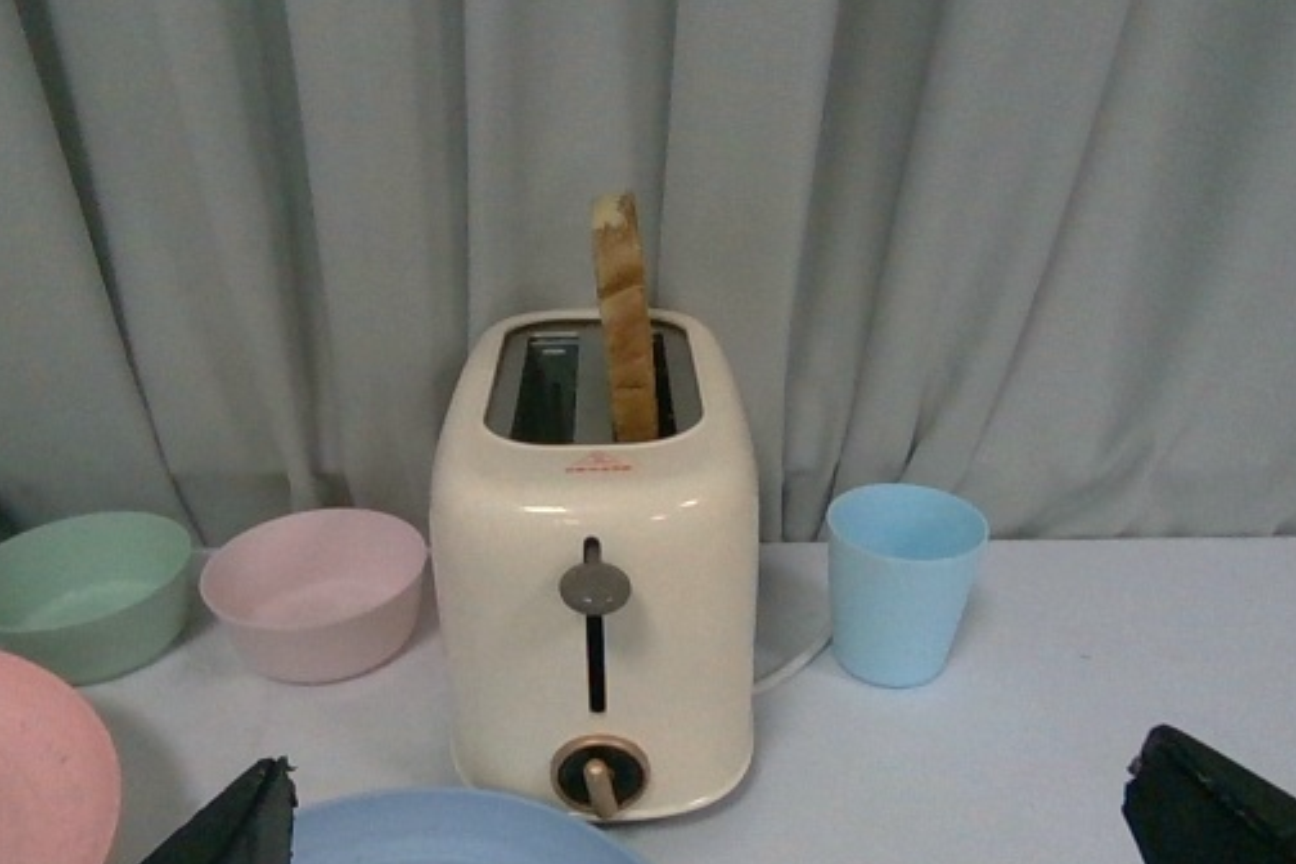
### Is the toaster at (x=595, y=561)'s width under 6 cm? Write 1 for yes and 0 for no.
0

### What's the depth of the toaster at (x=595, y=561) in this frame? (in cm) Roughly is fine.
36 cm

